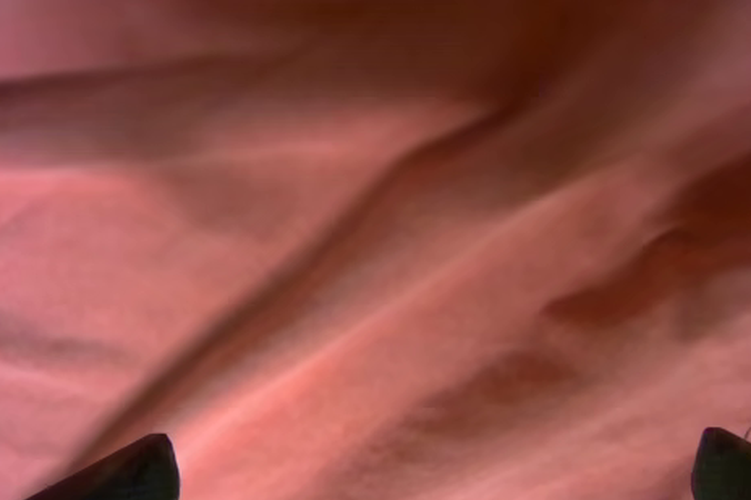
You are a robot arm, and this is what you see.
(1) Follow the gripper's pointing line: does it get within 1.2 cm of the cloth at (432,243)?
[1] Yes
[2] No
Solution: [2] No
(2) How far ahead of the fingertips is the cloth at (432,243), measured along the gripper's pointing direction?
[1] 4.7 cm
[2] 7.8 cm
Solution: [1] 4.7 cm
